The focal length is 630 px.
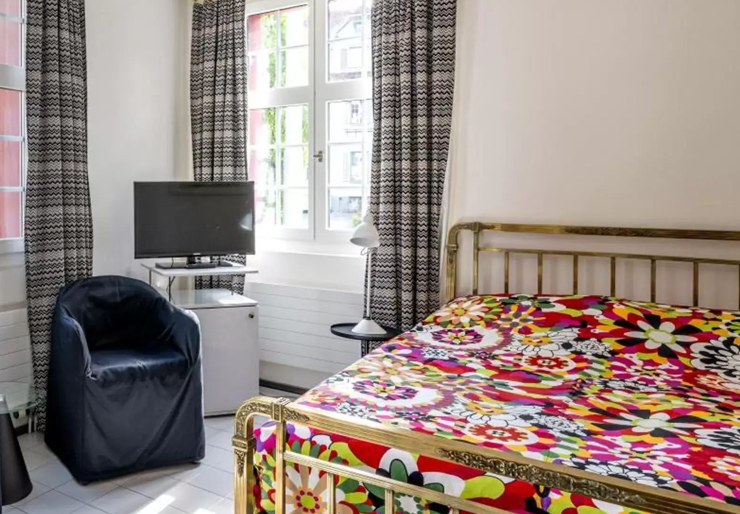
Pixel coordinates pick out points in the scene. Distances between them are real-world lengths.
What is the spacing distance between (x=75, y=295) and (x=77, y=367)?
494mm

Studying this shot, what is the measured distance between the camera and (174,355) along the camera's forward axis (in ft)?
9.72

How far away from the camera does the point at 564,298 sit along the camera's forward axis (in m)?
3.10

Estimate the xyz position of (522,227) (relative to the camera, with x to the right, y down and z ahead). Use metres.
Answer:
(0.73, -0.16, 3.41)

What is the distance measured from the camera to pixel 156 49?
3.98 meters

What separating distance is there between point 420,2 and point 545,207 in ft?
4.20

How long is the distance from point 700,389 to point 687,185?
3.49ft

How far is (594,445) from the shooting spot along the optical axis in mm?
1877

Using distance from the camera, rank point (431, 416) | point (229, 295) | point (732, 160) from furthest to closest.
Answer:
point (229, 295)
point (732, 160)
point (431, 416)

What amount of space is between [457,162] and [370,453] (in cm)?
220

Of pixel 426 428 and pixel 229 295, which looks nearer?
pixel 426 428

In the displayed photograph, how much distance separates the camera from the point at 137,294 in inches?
127

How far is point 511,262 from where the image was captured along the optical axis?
3.48 meters

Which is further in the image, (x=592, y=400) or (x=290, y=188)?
(x=290, y=188)

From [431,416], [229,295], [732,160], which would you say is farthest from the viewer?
[229,295]

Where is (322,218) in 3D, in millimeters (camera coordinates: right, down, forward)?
(-329, -253, 4042)

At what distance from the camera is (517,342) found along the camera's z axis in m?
2.90

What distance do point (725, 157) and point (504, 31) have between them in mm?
1160

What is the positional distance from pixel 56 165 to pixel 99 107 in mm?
586

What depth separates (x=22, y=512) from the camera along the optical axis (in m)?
2.43

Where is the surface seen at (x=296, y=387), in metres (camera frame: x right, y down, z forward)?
(-0.50, 0.83, 4.08)

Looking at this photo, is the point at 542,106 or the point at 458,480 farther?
the point at 542,106

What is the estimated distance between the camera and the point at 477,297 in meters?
3.29
